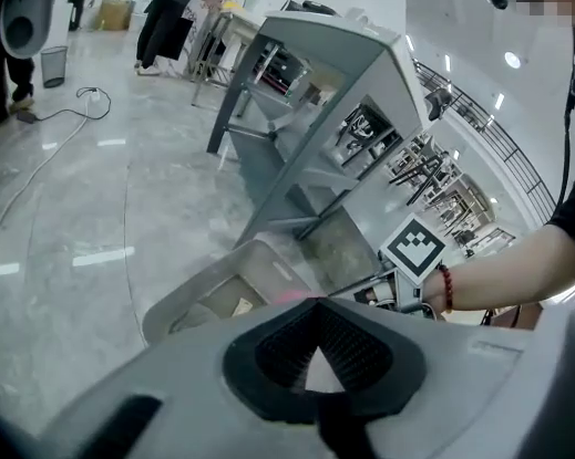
> The point at (235, 230) farther than the grey metal rack at (319, 82) by?
About 11.2in.
> distance from camera to the point at (177, 206)?
Its depth is about 25.5in.
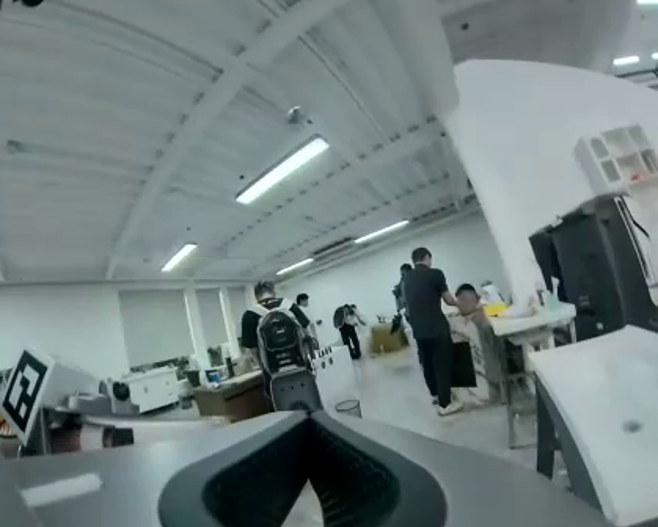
> The point at (179, 392) farther than the point at (176, 134) by?
About 69.5in.
> distance from camera to the point at (223, 105)?
Its depth is about 58.0in.
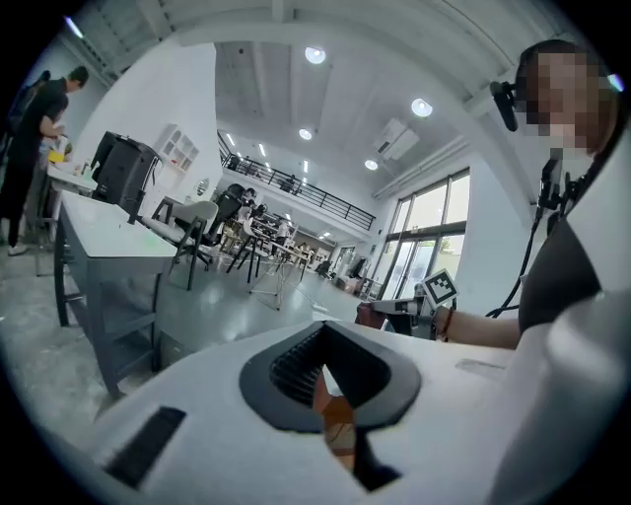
> The point at (350, 267) farther than the towel at (367, 316) by?
About 225.4in.
> distance from camera to the point at (314, 116)?
Its depth is about 196.1in.
